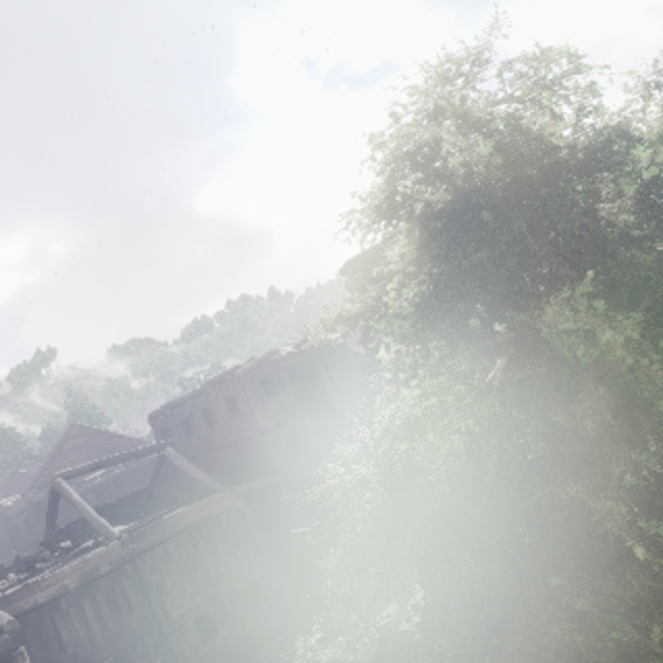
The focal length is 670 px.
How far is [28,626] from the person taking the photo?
69.7ft

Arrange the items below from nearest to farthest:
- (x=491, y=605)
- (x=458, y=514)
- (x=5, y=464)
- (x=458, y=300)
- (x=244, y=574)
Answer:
1. (x=491, y=605)
2. (x=458, y=300)
3. (x=458, y=514)
4. (x=244, y=574)
5. (x=5, y=464)

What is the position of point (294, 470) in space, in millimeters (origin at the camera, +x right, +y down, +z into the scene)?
(-1632, 6318, 29604)

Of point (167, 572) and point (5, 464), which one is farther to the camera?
point (5, 464)

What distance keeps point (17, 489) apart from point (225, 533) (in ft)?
110

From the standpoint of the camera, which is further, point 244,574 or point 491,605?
point 244,574

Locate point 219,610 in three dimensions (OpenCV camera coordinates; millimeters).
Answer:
(-4177, 10539, 24971)

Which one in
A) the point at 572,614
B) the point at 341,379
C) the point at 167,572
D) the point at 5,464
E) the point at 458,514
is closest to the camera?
the point at 572,614

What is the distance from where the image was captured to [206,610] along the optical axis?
24.6 m

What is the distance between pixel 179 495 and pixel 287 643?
9.69m

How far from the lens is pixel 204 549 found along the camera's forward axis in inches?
997

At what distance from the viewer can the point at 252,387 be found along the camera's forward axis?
98.1 ft

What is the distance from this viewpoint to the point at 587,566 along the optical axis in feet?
24.6

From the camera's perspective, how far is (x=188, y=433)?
33849 millimetres

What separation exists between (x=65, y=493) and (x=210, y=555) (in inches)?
256

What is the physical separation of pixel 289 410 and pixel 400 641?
2432 cm

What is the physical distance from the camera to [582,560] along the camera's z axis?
782 cm

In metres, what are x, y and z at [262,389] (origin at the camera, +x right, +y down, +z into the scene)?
(-3.06, 2.75, 30.13)

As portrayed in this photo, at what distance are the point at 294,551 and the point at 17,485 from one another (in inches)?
1168

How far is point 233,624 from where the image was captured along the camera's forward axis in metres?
25.0

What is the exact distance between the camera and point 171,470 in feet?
99.5

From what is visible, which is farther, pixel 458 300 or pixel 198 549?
pixel 198 549

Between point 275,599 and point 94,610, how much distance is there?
7006 millimetres
